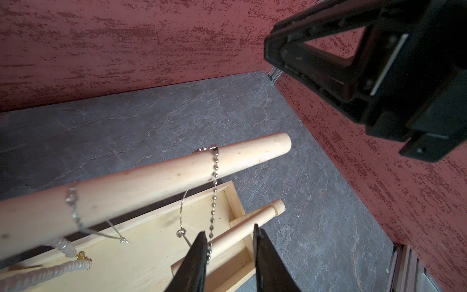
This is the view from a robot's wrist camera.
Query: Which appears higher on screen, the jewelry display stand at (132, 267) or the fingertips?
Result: The fingertips are higher in the image.
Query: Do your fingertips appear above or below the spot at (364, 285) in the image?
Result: The fingertips appear above the spot at (364, 285) in the image.
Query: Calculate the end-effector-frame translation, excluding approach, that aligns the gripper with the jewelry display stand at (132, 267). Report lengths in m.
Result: I'd say 0.146 m left and 0.170 m down.
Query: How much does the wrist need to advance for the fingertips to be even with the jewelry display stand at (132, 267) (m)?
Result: 0.077 m forward.
